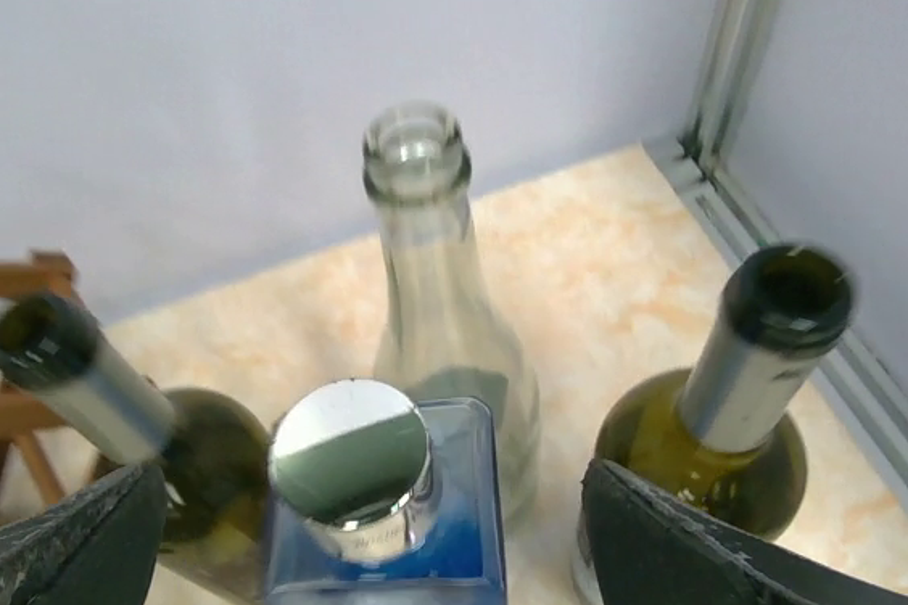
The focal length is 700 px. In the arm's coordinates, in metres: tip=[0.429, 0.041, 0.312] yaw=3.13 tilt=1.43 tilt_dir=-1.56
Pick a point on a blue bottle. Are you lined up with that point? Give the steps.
Blue bottle: at (385, 575)
Where the gripper would land if lowered vertically: (376, 478)
Error right in the image ≈ -0.003 m
Error up in the image ≈ -0.011 m
Image right, in the arm's axes = (cos(yaw), sin(yaw)) = (cos(3.13), sin(3.13)) = (-1.000, 0.012)
Image up, in the arm's axes = (-sin(yaw), cos(yaw)) = (-0.012, -1.000)
Move = error right × image right + error up × image up = -0.003 × (-1.000, 0.012) + (-0.011) × (-0.012, -1.000) = (0.003, 0.011) m
New position = tip + move = (0.429, 0.041) + (0.003, 0.011) = (0.432, 0.052) m
Distance to move = √(0.003² + 0.011²) = 0.011 m
Lined up (within 0.02 m)? 0.011 < 0.02, so yes
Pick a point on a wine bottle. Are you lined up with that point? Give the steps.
Wine bottle: at (697, 432)
Where the gripper would land if lowered vertically: (376, 478)
Error right in the image ≈ 0.090 m
Error up in the image ≈ 0.040 m
Image right, in the arm's axes = (cos(yaw), sin(yaw)) = (cos(3.13), sin(3.13)) = (-1.000, 0.012)
Image up, in the arm's axes = (-sin(yaw), cos(yaw)) = (-0.012, -1.000)
Move = error right × image right + error up × image up = 0.090 × (-1.000, 0.012) + 0.040 × (-0.012, -1.000) = (-0.090, -0.039) m
New position = tip + move = (0.429, 0.041) + (-0.090, -0.039) = (0.339, 0.002) m
Distance to move = √((-0.090)² + (-0.039)²) = 0.098 m
Lined up (within 0.02 m)? 0.098 ≥ 0.02, so no
